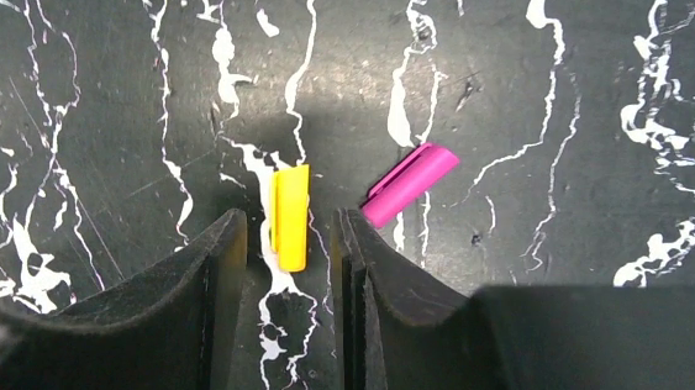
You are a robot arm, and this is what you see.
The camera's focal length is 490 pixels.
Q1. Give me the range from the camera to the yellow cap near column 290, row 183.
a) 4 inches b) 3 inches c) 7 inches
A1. c) 7 inches

